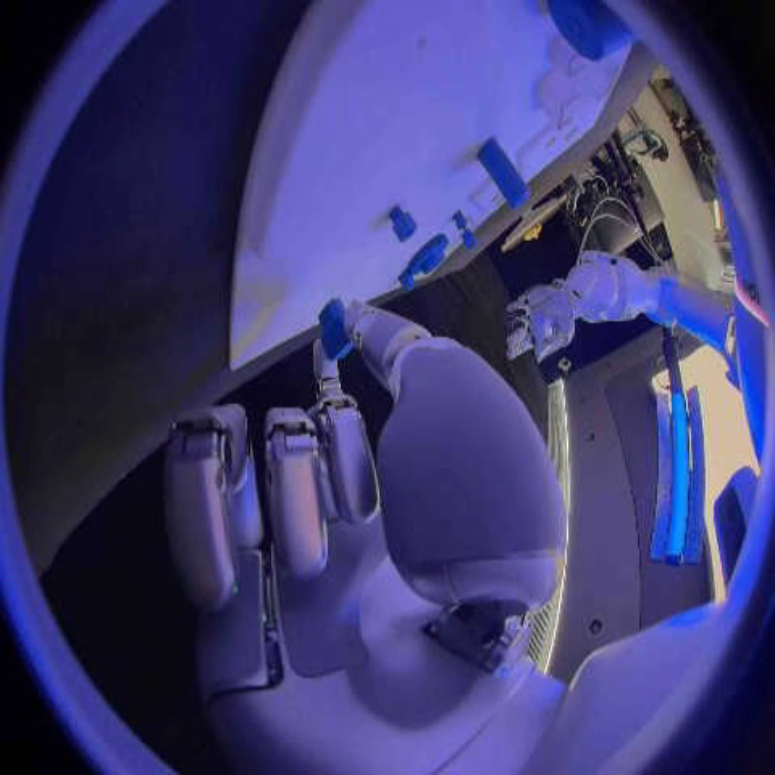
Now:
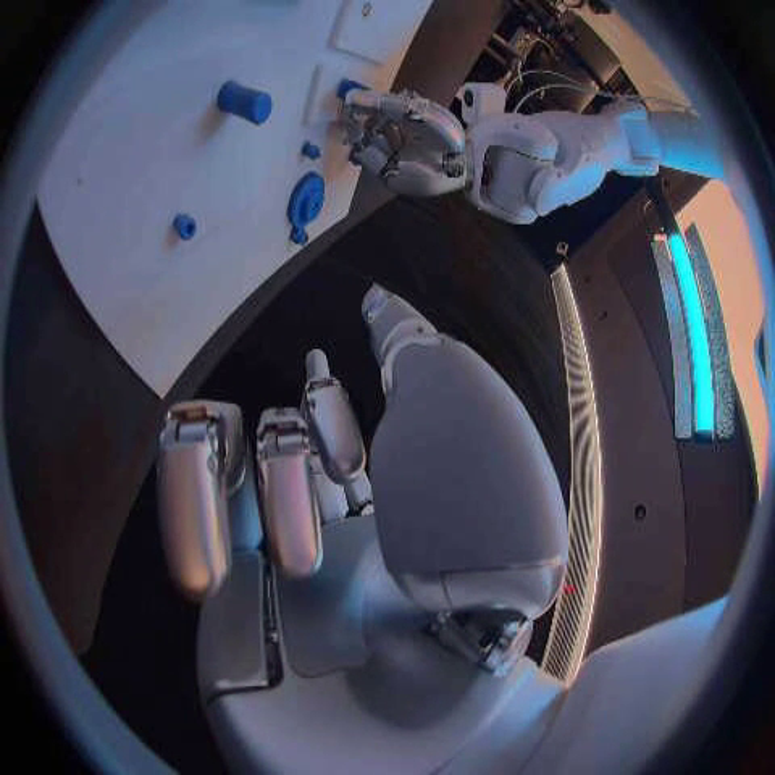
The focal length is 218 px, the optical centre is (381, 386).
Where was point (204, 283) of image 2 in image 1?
[340, 277]
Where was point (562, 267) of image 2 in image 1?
[560, 381]
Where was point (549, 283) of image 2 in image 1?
[546, 393]
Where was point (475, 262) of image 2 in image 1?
[489, 353]
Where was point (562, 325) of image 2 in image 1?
[550, 435]
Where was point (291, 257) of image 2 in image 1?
[385, 292]
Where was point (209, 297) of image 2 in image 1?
[331, 293]
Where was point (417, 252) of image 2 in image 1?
[445, 325]
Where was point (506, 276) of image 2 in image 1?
[512, 376]
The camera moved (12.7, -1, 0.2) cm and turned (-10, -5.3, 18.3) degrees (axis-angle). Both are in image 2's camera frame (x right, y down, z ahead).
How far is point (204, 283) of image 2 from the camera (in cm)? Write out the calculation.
Same point in image 1: (340, 277)
Lens distortion: too large to triangulate
Depth ≈ 16.1 cm
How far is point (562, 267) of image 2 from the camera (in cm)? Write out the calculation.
Same point in image 1: (560, 381)
Lens distortion: too large to triangulate
Depth ≈ 180.2 cm
